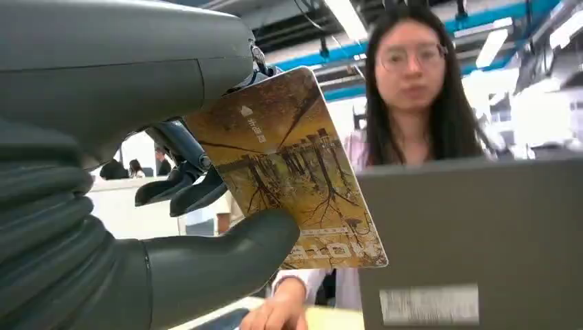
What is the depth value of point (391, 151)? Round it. Roughly 24 inches.
